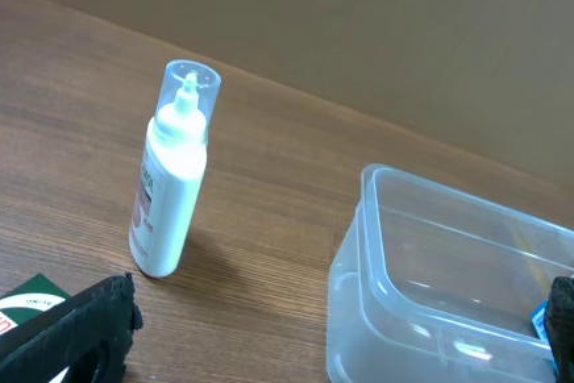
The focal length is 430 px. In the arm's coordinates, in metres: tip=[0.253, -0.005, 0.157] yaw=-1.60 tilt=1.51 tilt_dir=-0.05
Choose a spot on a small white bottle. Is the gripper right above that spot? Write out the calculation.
Small white bottle: pixel (174, 163)
Spot straight below the gripper: below the image
Offset right in the image ≈ -0.068 m
Offset up in the image ≈ 0.134 m
Image right, in the arm's axes = (cos(yaw), sin(yaw)) = (cos(-1.60), sin(-1.60)) = (-0.029, -1.000)
Image up, in the arm's axes = (-sin(yaw), cos(yaw)) = (1.000, -0.029)
Move = offset right × image right + offset up × image up = -0.068 × (-0.029, -1.000) + 0.134 × (1.000, -0.029) = (0.136, 0.064) m
Target = tip + move = (0.253, -0.005) + (0.136, 0.064) = (0.389, 0.059) m
Distance to move = √(0.136² + 0.064²) = 0.150 m
Lined up (within 0.02 m)? 0.150 ≥ 0.02, so no
